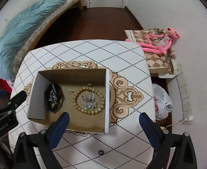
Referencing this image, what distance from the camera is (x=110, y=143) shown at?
0.567 ft

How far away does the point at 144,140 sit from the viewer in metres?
0.172

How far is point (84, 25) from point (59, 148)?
1.452m

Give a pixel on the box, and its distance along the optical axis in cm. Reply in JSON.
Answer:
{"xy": [36, 91], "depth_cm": 16.5}

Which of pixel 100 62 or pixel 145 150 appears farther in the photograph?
pixel 100 62

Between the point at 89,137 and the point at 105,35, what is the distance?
3.602 ft

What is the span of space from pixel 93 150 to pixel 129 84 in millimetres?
201

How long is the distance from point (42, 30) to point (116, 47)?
693 mm

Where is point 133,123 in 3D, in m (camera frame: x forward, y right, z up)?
(0.192, 0.075, -0.096)

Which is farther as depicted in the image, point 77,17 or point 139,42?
point 77,17

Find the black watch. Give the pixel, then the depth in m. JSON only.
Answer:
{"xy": [54, 97], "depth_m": 0.205}

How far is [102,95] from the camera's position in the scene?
0.212 m

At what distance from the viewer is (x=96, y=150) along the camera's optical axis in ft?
0.545

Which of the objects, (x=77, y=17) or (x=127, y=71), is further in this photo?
(x=77, y=17)

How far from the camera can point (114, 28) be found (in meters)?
1.058

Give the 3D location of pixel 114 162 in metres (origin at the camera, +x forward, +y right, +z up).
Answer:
(0.150, 0.027, -0.196)

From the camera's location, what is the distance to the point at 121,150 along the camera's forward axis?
0.541 ft

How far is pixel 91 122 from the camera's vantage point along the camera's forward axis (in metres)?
0.193

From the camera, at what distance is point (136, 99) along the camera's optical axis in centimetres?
21.6
